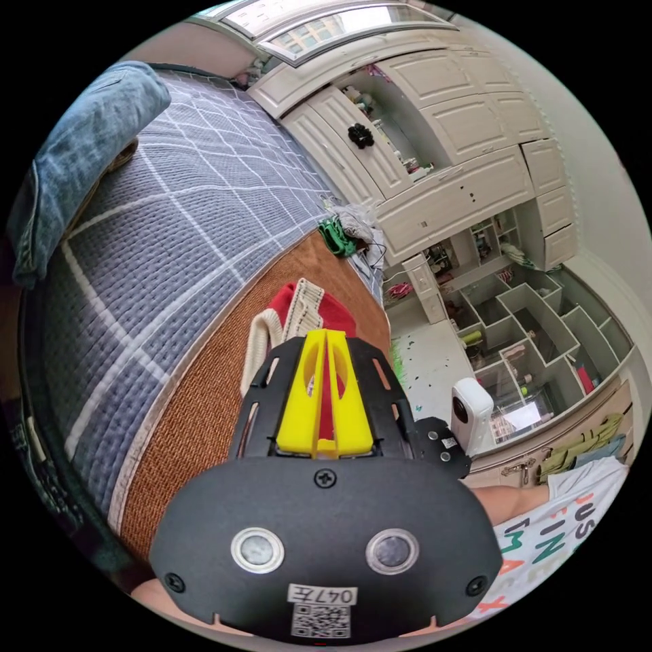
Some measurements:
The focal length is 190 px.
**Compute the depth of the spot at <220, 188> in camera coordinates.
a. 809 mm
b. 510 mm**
b. 510 mm

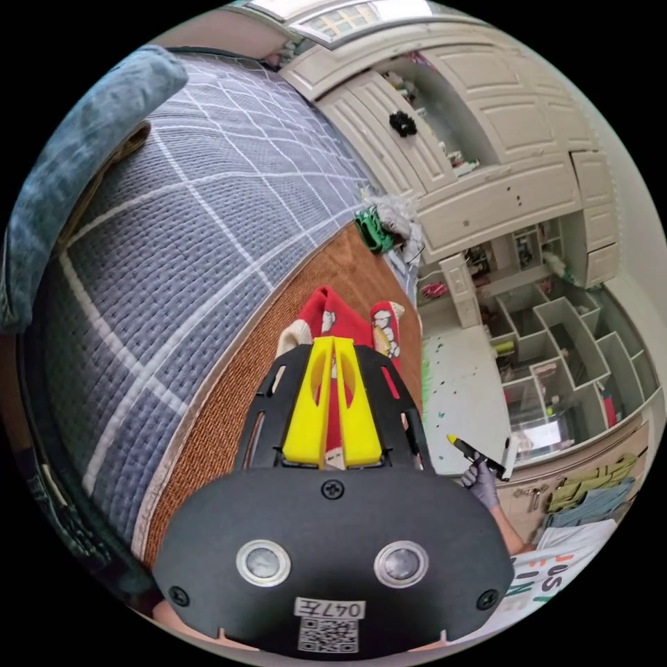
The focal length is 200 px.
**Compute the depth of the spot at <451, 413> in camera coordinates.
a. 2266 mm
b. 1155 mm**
a. 2266 mm

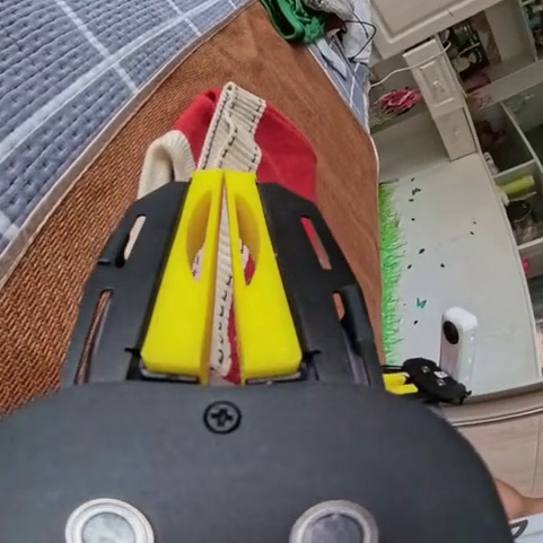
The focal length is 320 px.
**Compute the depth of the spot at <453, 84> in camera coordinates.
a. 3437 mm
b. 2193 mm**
b. 2193 mm

